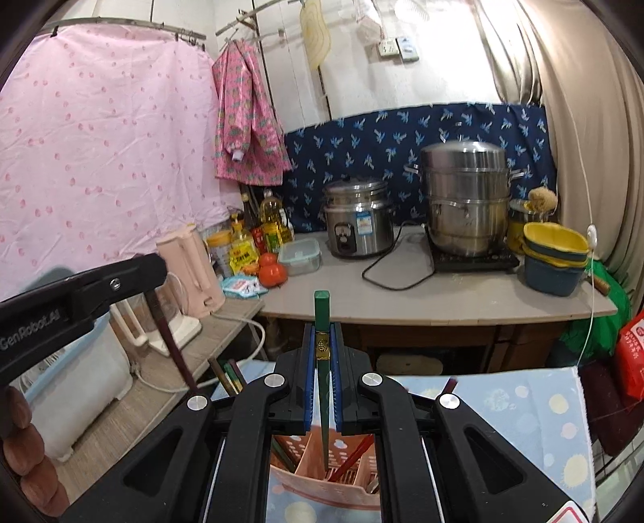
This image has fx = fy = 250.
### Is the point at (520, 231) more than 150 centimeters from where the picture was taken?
no

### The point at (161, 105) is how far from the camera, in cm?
roughly 64.8 centimeters

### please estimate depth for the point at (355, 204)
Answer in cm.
roughly 78.6 centimeters

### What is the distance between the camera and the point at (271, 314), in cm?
roughly 67.7 centimeters

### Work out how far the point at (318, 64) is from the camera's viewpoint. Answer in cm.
roughly 71.2 centimeters

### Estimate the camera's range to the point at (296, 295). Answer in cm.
roughly 73.2 centimeters

